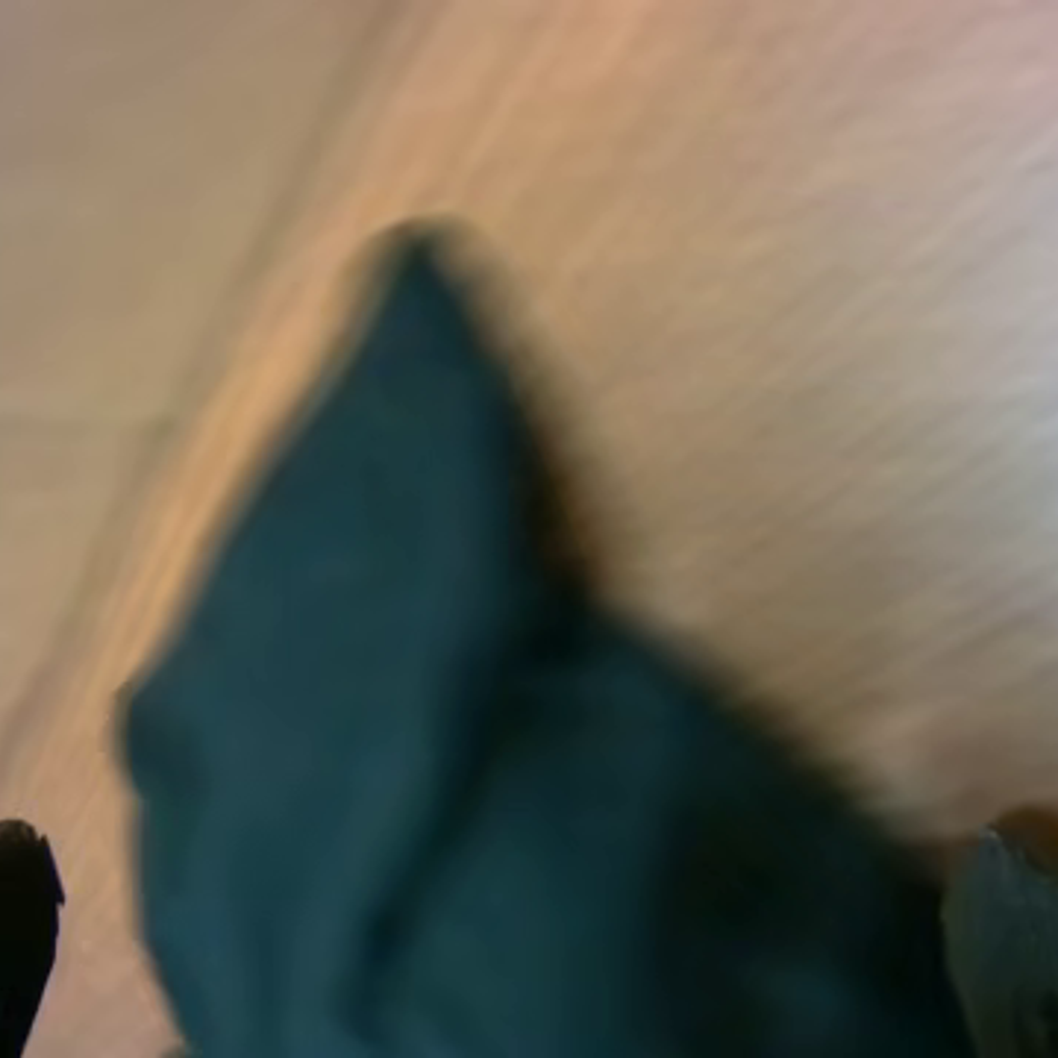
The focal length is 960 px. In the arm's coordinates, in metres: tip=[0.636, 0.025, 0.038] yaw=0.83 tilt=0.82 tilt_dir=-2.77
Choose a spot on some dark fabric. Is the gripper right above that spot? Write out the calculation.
Dark fabric: at (492, 856)
Where the gripper would land: (705, 778)
Error right in the picture: about -0.031 m
Error up in the picture: about -0.018 m
Picture right, in the arm's axes = (cos(yaw), sin(yaw)) = (cos(0.83), sin(0.83)) = (0.675, 0.738)
Picture up, in the arm's axes = (-sin(yaw), cos(yaw)) = (-0.738, 0.675)
Move = error right * picture right + error up * picture up = -0.031 * (0.675, 0.738) + (-0.018) * (-0.738, 0.675) = (-0.008, -0.035) m
Target = tip + move = (0.636, 0.025) + (-0.008, -0.035) = (0.628, -0.010) m
Distance to move = sqrt((-0.008)^2 + (-0.035)^2) = 0.036 m
Lined up (within 0.02 m)? 0.036 >= 0.02, so no
